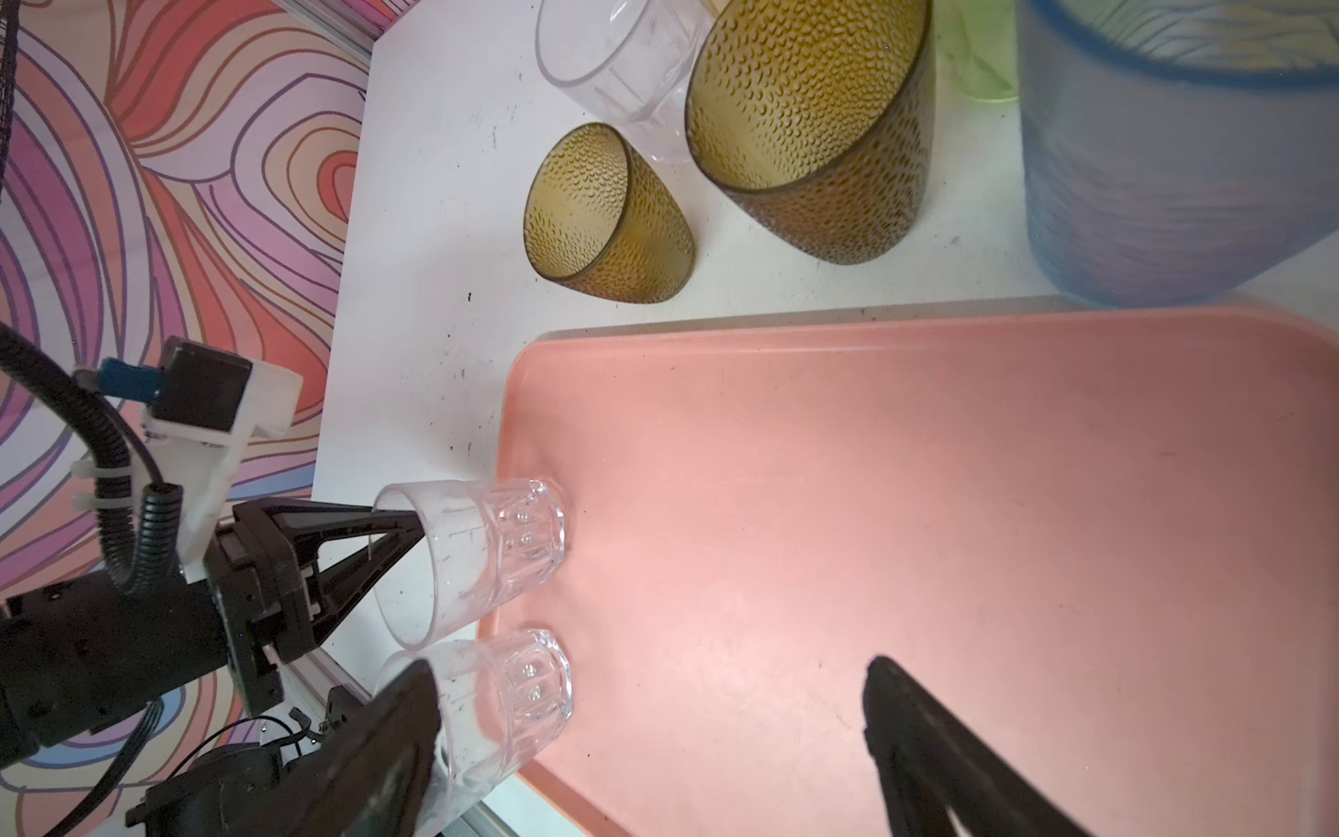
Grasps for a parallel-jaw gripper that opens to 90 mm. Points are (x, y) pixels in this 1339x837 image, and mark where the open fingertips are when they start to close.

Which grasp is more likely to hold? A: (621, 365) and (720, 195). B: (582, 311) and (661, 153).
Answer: B

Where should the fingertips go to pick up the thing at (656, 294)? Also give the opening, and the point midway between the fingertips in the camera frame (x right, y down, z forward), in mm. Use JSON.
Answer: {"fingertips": [[579, 308], [656, 150]], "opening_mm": 88, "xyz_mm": [-17, -95, 257]}

